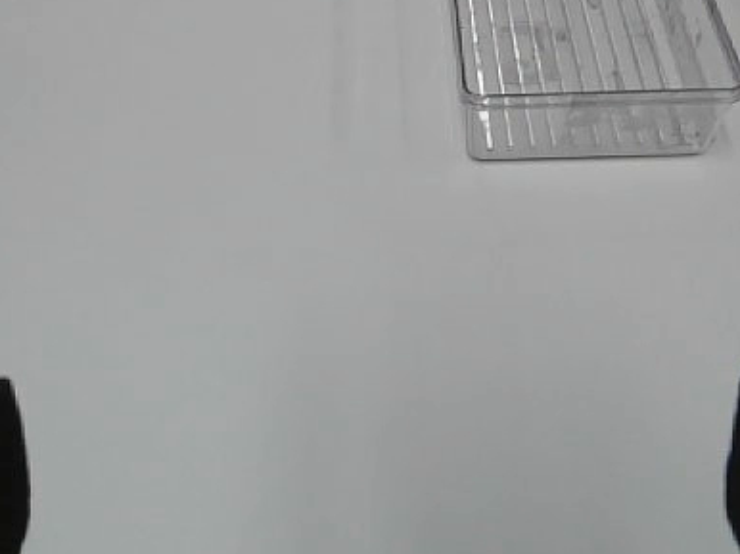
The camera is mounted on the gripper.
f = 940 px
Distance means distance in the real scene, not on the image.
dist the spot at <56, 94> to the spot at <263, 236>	15.3 centimetres
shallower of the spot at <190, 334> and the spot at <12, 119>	The spot at <190, 334>
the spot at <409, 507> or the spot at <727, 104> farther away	The spot at <727, 104>
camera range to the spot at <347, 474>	37.8 centimetres
